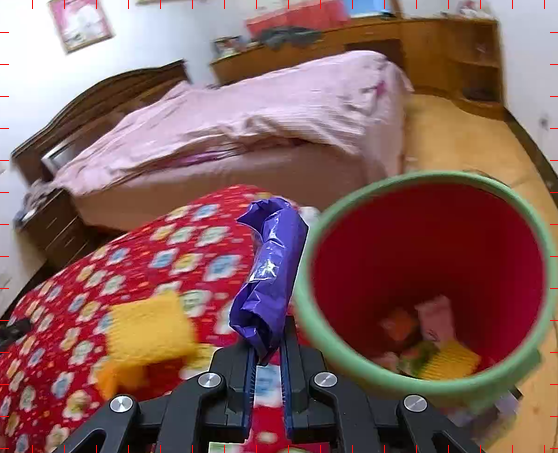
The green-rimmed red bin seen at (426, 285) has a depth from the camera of 36.7 centimeters.
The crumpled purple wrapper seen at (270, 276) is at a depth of 9.8 centimeters.
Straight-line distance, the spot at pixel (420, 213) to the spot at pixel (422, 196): 2.3 centimeters.
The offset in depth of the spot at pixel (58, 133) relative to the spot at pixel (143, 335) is 148.1 centimeters.
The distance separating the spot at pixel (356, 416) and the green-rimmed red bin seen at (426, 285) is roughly 36.6 centimeters.
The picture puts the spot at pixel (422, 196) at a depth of 30.3 centimeters.
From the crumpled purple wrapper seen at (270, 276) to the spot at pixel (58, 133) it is 247.5 centimeters.
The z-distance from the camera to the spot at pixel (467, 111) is 187.5 centimeters.
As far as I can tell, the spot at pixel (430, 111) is 203.0 centimeters from the camera.
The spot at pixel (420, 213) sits 31.3 centimeters from the camera.
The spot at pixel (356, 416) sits 5.7 centimeters from the camera.
